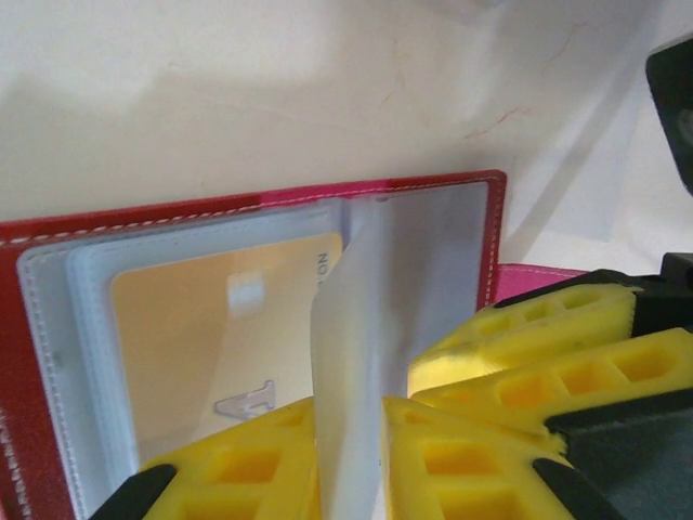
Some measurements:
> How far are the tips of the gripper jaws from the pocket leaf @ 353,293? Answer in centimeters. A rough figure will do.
It's 4cm.
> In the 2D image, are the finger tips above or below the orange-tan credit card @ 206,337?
In the 2D image, the finger tips are below the orange-tan credit card @ 206,337.
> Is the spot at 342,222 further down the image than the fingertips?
No.
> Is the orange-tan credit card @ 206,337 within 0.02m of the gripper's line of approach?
No.
